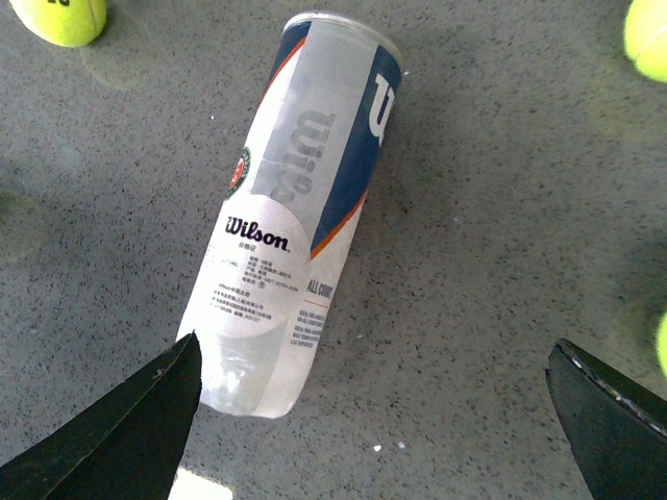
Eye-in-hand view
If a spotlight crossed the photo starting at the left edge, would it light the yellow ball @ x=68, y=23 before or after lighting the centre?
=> Before
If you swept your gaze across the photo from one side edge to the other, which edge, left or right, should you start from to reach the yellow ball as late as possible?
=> Right
